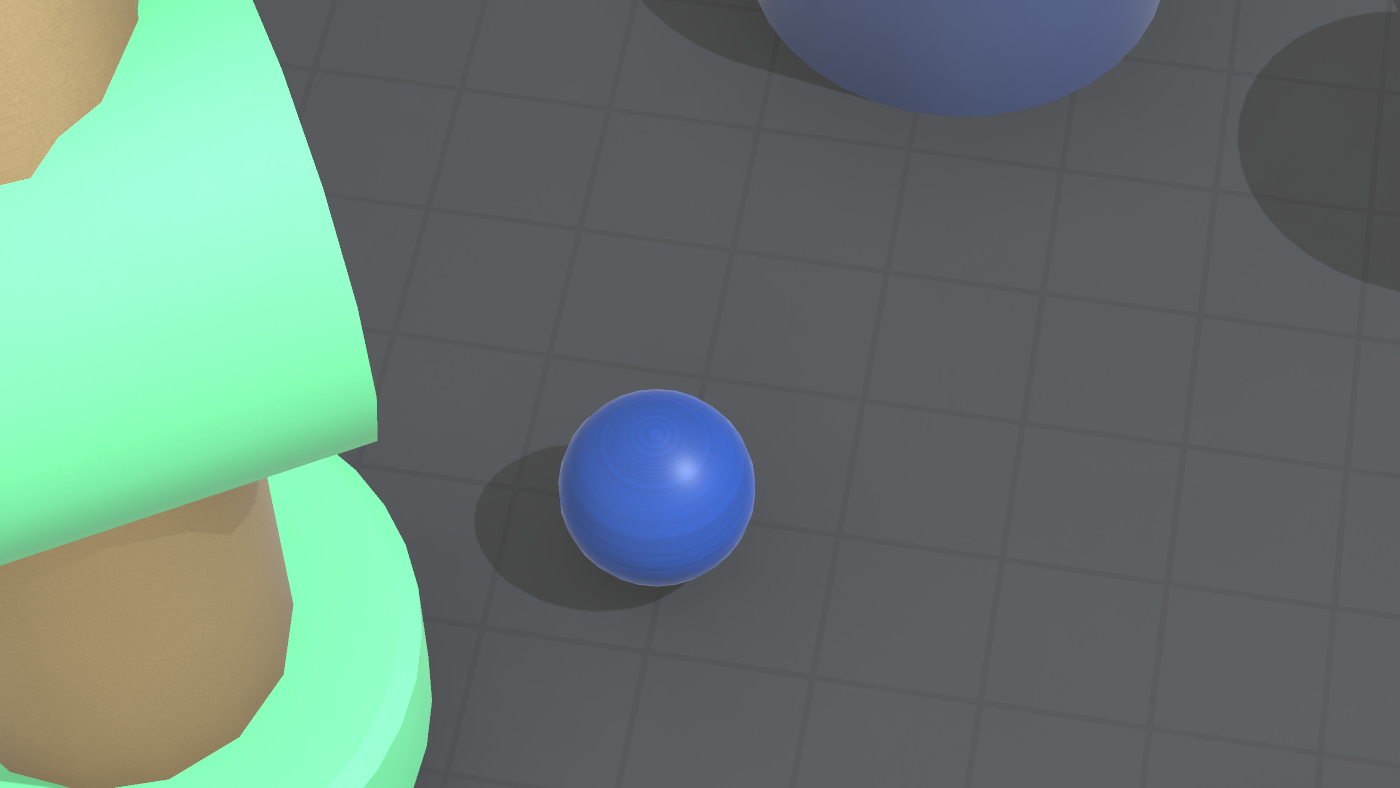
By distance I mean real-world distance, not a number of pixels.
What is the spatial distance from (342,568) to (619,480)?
0.187ft

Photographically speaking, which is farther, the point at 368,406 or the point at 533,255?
the point at 533,255

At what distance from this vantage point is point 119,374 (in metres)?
0.554

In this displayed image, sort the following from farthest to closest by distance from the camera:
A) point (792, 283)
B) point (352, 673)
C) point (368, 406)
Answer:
point (792, 283), point (352, 673), point (368, 406)

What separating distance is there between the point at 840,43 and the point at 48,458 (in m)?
0.283

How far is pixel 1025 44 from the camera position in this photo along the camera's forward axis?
0.781 metres

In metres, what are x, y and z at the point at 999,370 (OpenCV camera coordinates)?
(0.064, -0.005, 0.761)

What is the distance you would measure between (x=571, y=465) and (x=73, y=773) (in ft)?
0.387

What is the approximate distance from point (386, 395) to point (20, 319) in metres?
0.215

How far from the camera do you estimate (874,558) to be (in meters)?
0.735

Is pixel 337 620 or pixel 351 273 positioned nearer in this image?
pixel 337 620

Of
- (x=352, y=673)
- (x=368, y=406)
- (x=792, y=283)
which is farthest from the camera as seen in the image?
(x=792, y=283)

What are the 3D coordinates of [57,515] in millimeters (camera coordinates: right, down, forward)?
(-103, 19, 571)

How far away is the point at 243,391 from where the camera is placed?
56.5 cm

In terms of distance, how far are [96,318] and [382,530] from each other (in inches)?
6.19

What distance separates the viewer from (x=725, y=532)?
710 mm

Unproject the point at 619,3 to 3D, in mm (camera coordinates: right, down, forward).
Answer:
(-18, -90, 819)

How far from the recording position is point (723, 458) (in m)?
0.708

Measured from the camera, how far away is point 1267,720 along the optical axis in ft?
2.340

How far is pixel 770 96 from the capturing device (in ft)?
2.635

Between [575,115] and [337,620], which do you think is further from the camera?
[575,115]

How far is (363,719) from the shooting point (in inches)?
26.60
